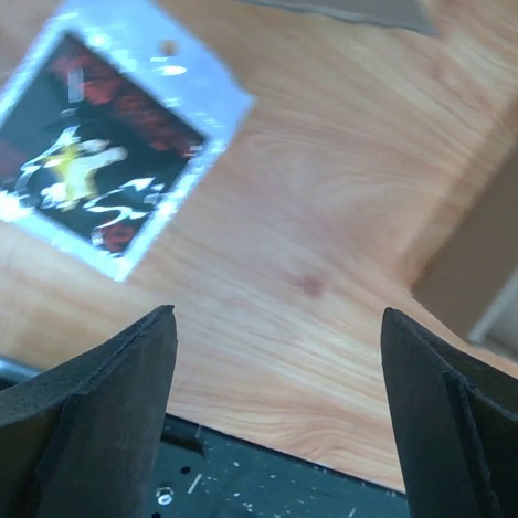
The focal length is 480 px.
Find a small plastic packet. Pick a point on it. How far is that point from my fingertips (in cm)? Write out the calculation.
Where the fingertips would meet: pixel (278, 313), depth ≈ 14.9 cm
Small plastic packet: pixel (109, 126), depth ≈ 22.9 cm
Forward = object depth − fingertip depth = 22.9 − 14.9 = 8.0 cm
Right of the fingertips ≈ -8.2 cm
Down from the fingertips ≈ -8.1 cm
Straight-line distance = √(forward² + right² + down²) = √(8.0² + (-8.2)² + (-8.1)²) = 14.0 cm
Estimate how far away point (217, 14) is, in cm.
22.7
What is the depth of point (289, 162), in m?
0.261
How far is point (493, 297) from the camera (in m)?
0.253
